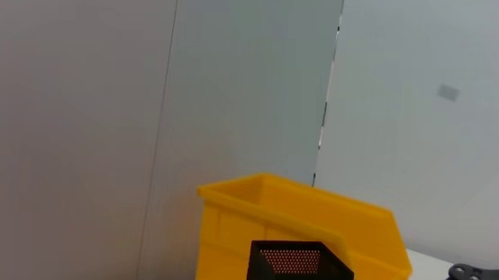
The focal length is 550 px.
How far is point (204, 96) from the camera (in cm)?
66.9
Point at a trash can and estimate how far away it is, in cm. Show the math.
Location: (271, 228)
Opposite edges: (200, 236), (400, 236)
Size in pixels = 400 - 200 = 200 px
True size: about 22.6 cm
Depth = focal length * true size / size in pixels = 550 * 22.6 / 200 = 62.1 cm
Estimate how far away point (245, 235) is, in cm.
58.4
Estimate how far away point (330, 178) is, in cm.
95.4
